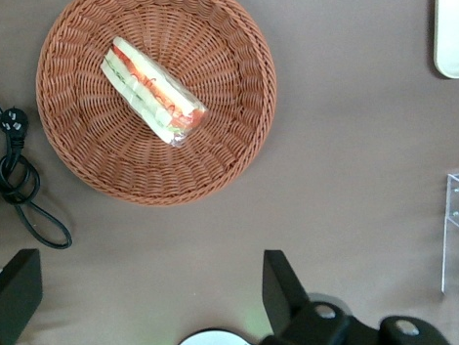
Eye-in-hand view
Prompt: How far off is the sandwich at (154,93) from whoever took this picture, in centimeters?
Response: Maybe 41.5 centimeters.

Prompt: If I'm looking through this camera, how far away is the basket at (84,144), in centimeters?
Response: Around 51.5 centimeters.

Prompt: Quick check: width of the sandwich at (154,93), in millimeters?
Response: Roughly 55 millimeters.

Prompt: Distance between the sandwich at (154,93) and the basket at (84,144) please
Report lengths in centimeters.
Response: Around 15.5 centimeters, point to point.

